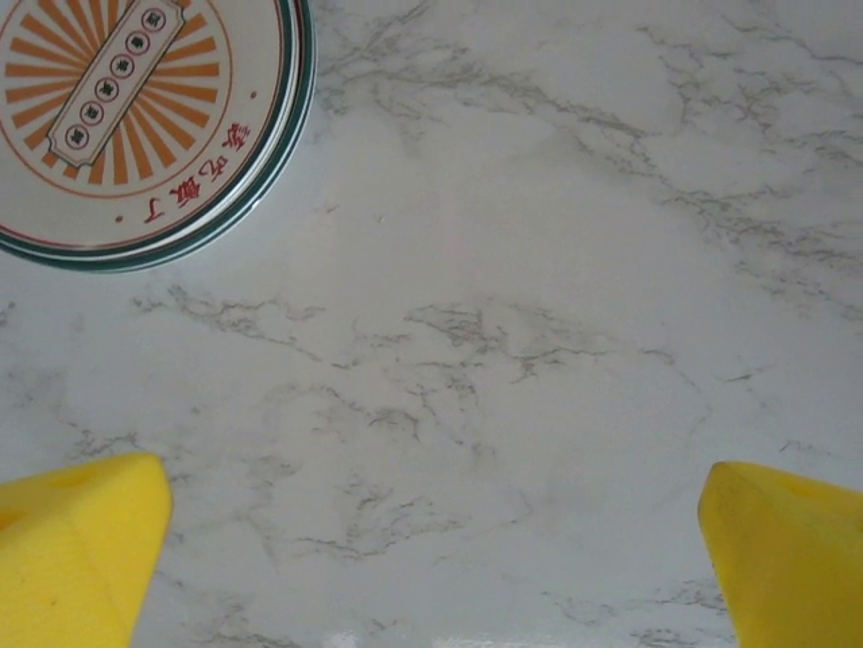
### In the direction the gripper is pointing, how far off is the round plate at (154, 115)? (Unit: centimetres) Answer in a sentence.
Depth-wise, along the approach, the round plate at (154, 115) lies in front of the fingers by 18.3 centimetres.

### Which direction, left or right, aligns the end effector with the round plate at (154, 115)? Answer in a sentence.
Horizontally, the round plate at (154, 115) is offset from the gripper to the left.

